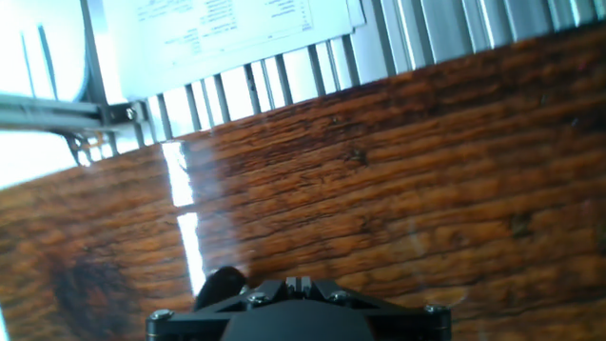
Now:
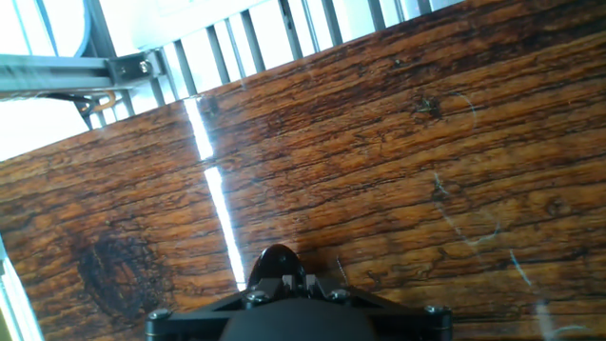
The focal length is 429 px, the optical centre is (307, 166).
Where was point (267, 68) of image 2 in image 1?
[232, 119]
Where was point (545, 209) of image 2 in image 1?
[450, 241]
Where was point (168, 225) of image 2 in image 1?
[139, 251]
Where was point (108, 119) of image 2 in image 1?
[95, 157]
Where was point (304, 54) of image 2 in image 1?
[262, 110]
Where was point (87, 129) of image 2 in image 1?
[75, 164]
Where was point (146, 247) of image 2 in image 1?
[117, 271]
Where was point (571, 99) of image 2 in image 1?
[465, 154]
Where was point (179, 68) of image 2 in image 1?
[159, 116]
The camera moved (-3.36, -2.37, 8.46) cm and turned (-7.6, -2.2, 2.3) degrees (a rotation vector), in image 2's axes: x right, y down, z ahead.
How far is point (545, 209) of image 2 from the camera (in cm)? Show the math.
Match in image 1: (450, 241)
Lens distortion: small
Without the rotation = (450, 241) rotated by (7.6, 2.2, -2.3) degrees = (468, 178)
Disparity in x = 468 − 545 = -77 px
Pixels from centre = 468 − 307 = 161 px
Depth = (focal length × move right − pixels from centre × move ahead) ÷ disparity = (429 × (-3.36) − 161 × 8.46) ÷ (-77) = (-1441.44 − 1362.06) ÷ (-77) = -2803.5 ÷ (-77) = 36.4 cm
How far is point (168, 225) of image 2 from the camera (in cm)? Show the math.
Match in image 1: (139, 251)
Lens distortion: small
Without the rotation = (139, 251) rotated by (7.6, 2.2, -2.3) degrees = (163, 198)
Disparity in y = 198 − 225 = -27 px
Pixels from centre = 198 − 166 = 32 px
Depth = (focal length × move down − pixels from centre × move ahead) ÷ disparity = (429 × (-2.37) − 32 × 8.46) ÷ (-27) = (-1016.73 − 270.72) ÷ (-27) = -1287.45 ÷ (-27) = 47.7 cm
